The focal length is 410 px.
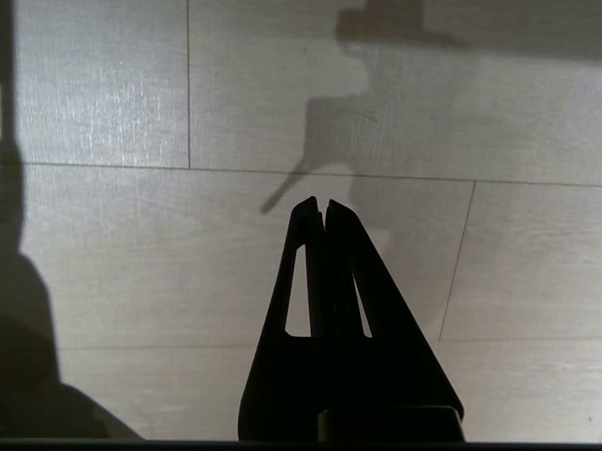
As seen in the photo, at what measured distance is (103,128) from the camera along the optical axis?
34.6 centimetres

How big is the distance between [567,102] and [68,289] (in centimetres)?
52.3

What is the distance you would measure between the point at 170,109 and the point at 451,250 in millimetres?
312

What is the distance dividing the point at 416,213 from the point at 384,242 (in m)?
0.04

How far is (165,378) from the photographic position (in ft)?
1.44

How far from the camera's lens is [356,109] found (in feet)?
1.21

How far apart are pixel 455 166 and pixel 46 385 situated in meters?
0.49

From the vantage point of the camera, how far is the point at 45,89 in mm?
329

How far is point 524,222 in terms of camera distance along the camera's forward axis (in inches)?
16.85

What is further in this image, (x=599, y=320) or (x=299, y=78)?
(x=599, y=320)

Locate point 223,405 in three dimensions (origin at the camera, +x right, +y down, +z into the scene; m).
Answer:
(-0.090, 0.209, 0.462)

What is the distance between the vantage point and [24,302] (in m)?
0.39

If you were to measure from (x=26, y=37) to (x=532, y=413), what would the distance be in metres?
0.69

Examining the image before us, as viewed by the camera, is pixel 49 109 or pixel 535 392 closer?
pixel 49 109

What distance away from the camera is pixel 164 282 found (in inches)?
15.82

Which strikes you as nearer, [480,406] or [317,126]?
[317,126]

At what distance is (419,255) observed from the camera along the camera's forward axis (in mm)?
426

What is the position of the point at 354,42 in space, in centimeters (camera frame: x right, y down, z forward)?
(4.6, -15.8, 34.8)

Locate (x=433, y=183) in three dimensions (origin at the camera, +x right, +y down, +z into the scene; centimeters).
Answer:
(13.1, -4.1, 40.1)

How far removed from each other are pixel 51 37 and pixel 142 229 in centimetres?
17.5

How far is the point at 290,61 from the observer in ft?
1.14
